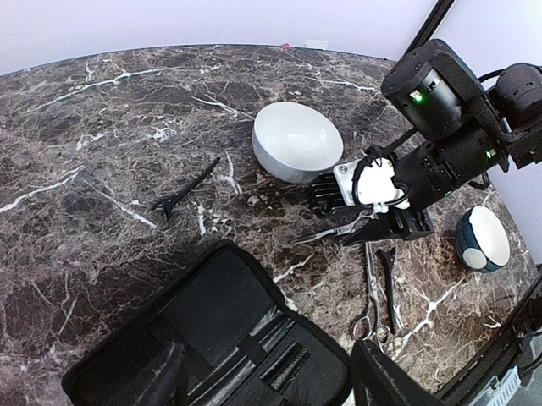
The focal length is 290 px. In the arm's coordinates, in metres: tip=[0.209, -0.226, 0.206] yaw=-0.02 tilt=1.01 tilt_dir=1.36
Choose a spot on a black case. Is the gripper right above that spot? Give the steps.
Black case: at (218, 340)
Where the gripper would land: (213, 363)
Offset right in the picture ~ 0.004 m
Offset up in the picture ~ 0.023 m
Picture right, in the arm's axes = (cos(yaw), sin(yaw)) = (cos(-0.02), sin(-0.02)) = (1.000, -0.020)
Picture up, in the arm's axes = (-sin(yaw), cos(yaw)) = (0.020, 1.000)
Move = offset right * picture right + offset up * picture up = 0.004 * (1.000, -0.020) + 0.023 * (0.020, 1.000) = (0.004, 0.023) m
New position = tip + move = (0.209, -0.226) + (0.004, 0.023) = (0.213, -0.203) m
Length of the move = sqrt(0.004**2 + 0.023**2) = 0.023 m
Lined up (within 0.02 m)? 0.023 >= 0.02, so no
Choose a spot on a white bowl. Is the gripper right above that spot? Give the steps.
White bowl: at (296, 143)
Where the gripper would land: (213, 363)
Offset right in the picture ~ 0.090 m
Offset up in the picture ~ 0.278 m
Picture right, in the arm's axes = (cos(yaw), sin(yaw)) = (cos(-0.02), sin(-0.02)) = (1.000, -0.020)
Picture up, in the arm's axes = (-sin(yaw), cos(yaw)) = (0.020, 1.000)
Move = offset right * picture right + offset up * picture up = 0.090 * (1.000, -0.020) + 0.278 * (0.020, 1.000) = (0.096, 0.276) m
New position = tip + move = (0.209, -0.226) + (0.096, 0.276) = (0.305, 0.050) m
Length of the move = sqrt(0.096**2 + 0.276**2) = 0.292 m
Lined up (within 0.02 m)? 0.292 >= 0.02, so no
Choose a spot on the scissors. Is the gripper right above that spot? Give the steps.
Scissors: at (377, 330)
Where the gripper would land: (213, 363)
Offset right in the picture ~ 0.192 m
Offset up in the picture ~ 0.034 m
Picture right, in the arm's axes = (cos(yaw), sin(yaw)) = (cos(-0.02), sin(-0.02)) = (1.000, -0.020)
Picture up, in the arm's axes = (-sin(yaw), cos(yaw)) = (0.020, 1.000)
Move = offset right * picture right + offset up * picture up = 0.192 * (1.000, -0.020) + 0.034 * (0.020, 1.000) = (0.193, 0.030) m
New position = tip + move = (0.209, -0.226) + (0.193, 0.030) = (0.402, -0.196) m
Length of the move = sqrt(0.193**2 + 0.030**2) = 0.195 m
Lined up (within 0.02 m)? 0.195 >= 0.02, so no
